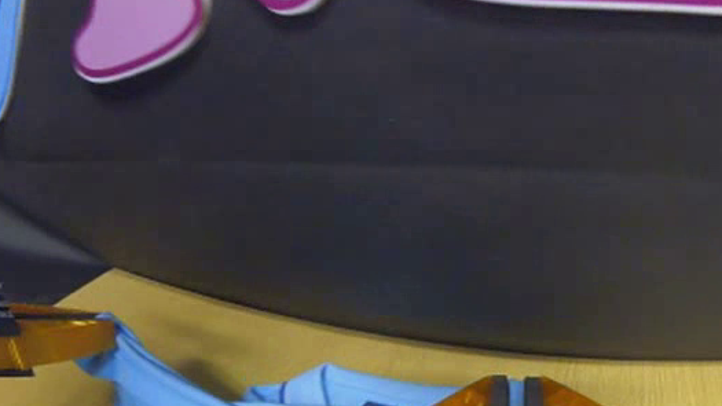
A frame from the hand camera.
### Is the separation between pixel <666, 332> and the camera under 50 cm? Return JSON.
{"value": true}

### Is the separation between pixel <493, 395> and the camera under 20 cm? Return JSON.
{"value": true}

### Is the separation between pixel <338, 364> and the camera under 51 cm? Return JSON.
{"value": true}

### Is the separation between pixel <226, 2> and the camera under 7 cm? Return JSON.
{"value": false}

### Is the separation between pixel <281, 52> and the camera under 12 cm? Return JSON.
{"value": false}

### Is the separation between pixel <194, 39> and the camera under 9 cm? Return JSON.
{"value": false}

